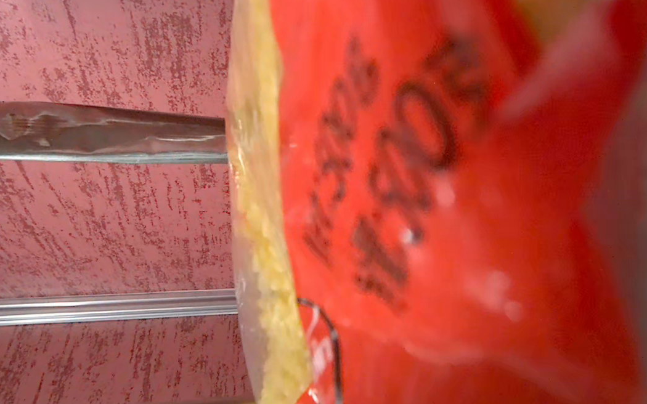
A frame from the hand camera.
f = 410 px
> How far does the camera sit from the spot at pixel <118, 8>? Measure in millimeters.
That's 387 mm.
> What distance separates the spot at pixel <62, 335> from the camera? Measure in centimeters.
Looks like 80.6 cm.
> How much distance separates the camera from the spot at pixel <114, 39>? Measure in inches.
It's roughly 16.2 in from the lens.
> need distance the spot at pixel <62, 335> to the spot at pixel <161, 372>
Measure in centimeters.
About 18.9 cm.
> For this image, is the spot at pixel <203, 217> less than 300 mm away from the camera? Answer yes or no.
No.
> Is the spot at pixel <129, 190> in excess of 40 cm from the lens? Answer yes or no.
Yes.
